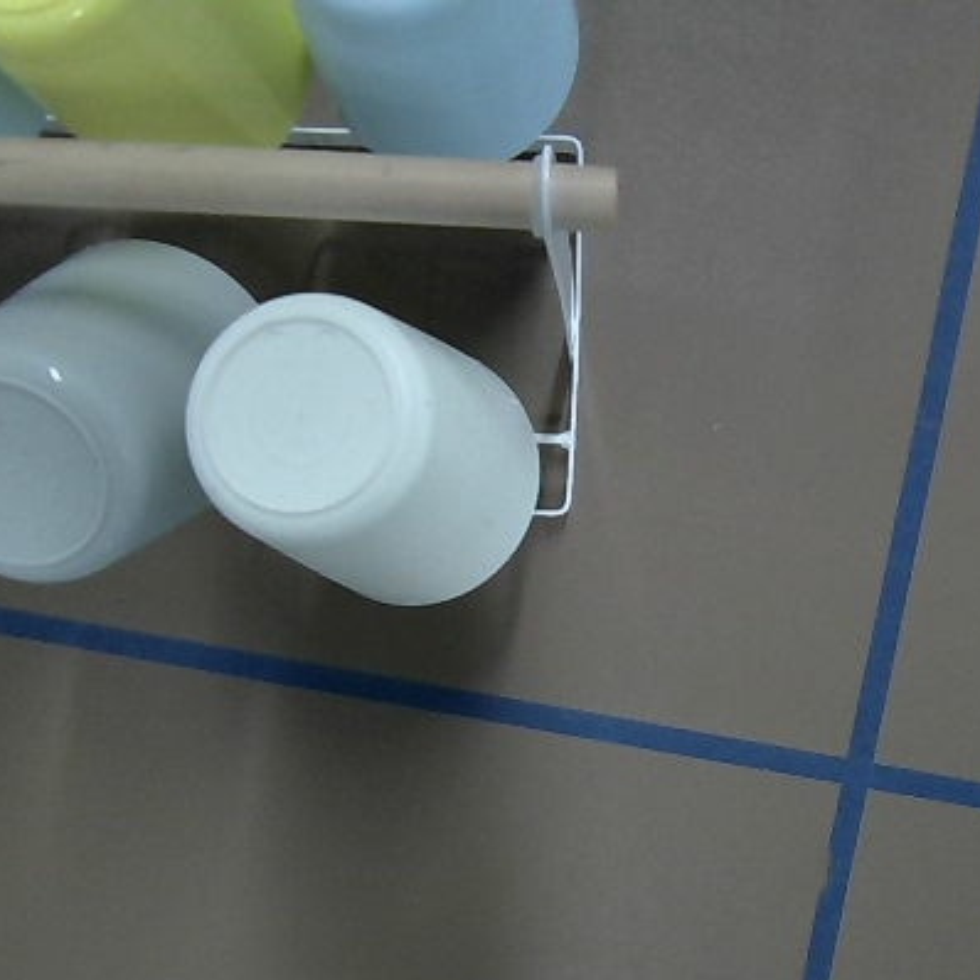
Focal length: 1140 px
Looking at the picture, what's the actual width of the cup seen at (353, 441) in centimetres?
5.9 cm

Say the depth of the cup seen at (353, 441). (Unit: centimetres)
I'd say 24.7 cm.

